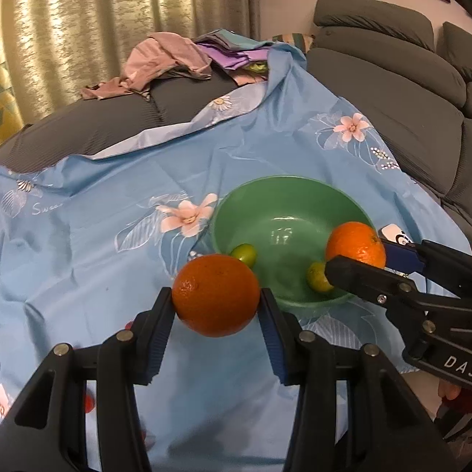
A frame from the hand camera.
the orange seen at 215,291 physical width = 4.3 centimetres
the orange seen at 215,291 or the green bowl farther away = the green bowl
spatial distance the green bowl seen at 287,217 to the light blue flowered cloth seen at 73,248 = 36.8 centimetres
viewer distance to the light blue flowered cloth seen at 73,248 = 33.2 centimetres
